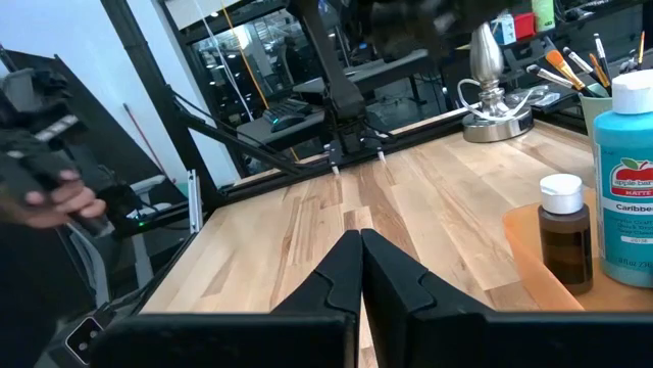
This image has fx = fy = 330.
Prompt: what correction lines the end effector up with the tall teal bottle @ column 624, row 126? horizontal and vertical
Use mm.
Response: About 182 mm right and 15 mm up.

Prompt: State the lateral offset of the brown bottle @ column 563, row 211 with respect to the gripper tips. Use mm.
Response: For the brown bottle @ column 563, row 211: 162 mm right.

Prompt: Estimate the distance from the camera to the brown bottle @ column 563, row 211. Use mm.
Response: 247 mm or so.

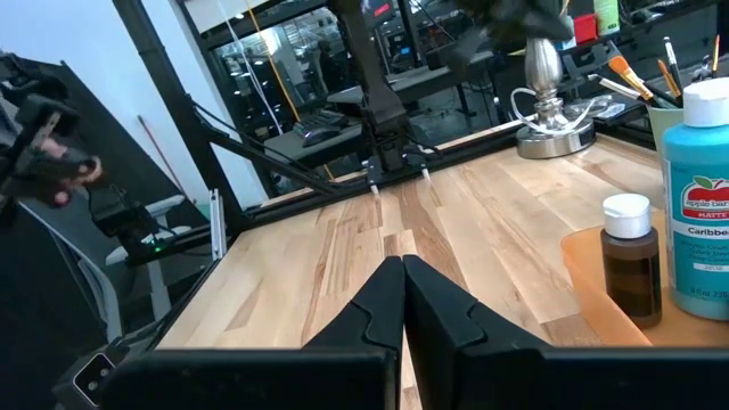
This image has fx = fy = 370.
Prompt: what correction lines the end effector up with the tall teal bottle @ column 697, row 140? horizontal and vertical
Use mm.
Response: About 182 mm right and 15 mm up.

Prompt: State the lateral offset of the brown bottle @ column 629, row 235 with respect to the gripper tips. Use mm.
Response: For the brown bottle @ column 629, row 235: 162 mm right.

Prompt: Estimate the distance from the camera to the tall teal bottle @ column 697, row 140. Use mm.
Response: 218 mm or so.

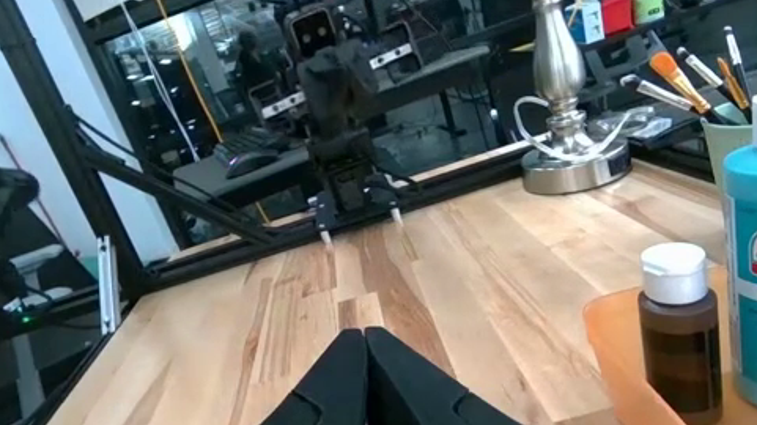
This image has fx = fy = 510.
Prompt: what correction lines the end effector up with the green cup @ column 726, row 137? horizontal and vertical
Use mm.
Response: About 274 mm right and 10 mm up.

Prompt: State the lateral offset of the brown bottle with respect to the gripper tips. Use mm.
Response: For the brown bottle: 162 mm right.

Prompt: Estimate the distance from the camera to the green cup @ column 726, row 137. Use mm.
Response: 357 mm or so.

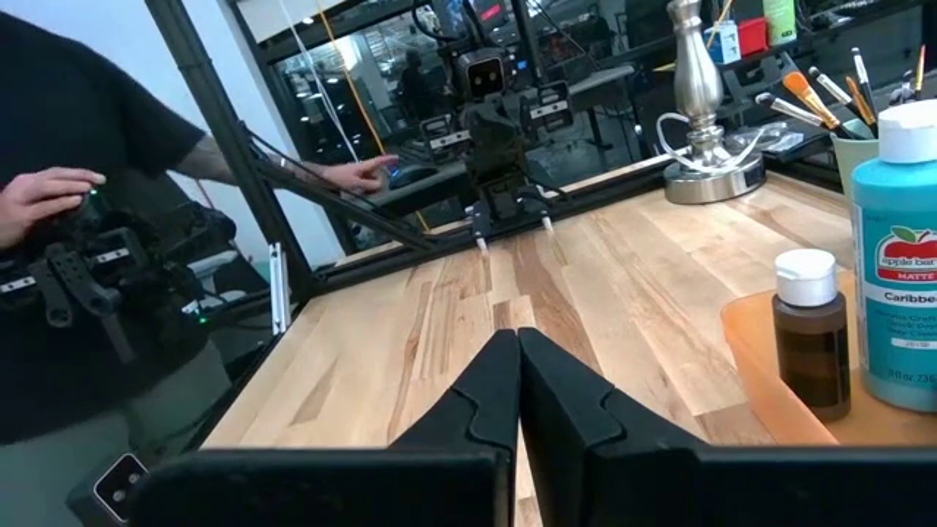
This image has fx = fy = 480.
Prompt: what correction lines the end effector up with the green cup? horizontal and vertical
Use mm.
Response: About 274 mm right and 13 mm up.

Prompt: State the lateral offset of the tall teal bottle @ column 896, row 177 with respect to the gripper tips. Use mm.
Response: For the tall teal bottle @ column 896, row 177: 183 mm right.

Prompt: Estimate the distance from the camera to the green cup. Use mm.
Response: 360 mm or so.

